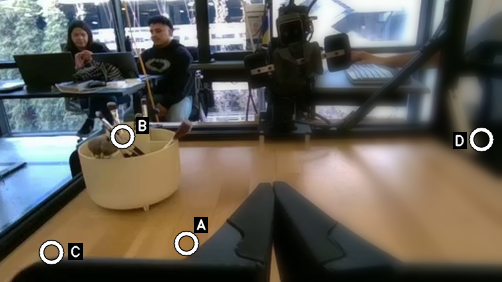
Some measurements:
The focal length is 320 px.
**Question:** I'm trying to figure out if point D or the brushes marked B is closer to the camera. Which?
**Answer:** brushes marked B

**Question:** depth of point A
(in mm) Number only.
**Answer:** 398

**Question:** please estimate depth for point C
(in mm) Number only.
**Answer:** 378

